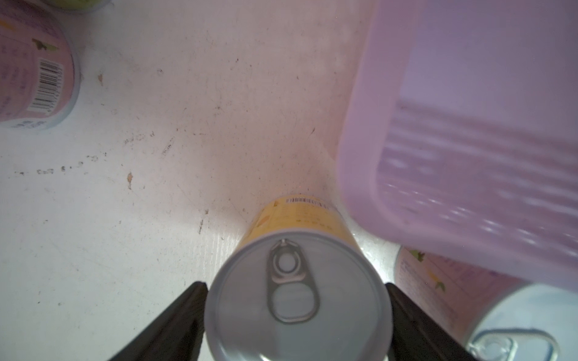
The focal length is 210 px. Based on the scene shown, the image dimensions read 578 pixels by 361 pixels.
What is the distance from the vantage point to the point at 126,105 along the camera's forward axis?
0.441ft

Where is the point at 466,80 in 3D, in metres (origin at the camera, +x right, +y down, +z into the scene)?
(0.107, -0.057, 0.122)

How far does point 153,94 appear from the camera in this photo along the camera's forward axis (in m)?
0.13

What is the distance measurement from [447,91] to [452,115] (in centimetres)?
1.4

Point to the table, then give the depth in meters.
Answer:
[156, 156], 0.138 meters

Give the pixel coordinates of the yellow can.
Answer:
(297,296)

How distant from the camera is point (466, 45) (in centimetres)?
11.9

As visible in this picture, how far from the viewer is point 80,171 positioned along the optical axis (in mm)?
142

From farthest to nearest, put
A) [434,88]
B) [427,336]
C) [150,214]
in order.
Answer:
[150,214]
[434,88]
[427,336]

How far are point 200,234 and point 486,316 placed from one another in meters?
0.15

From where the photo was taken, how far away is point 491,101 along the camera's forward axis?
0.12 m

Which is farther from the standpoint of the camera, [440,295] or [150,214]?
[150,214]

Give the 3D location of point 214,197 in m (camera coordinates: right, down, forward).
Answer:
(-0.051, 0.010, 0.141)

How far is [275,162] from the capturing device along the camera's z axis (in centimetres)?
13.5

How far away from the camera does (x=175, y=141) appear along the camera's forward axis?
0.448ft

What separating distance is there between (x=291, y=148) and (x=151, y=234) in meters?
0.11

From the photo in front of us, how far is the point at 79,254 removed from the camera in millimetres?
151

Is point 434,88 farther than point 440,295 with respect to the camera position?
Yes

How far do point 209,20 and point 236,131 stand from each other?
2.52 inches
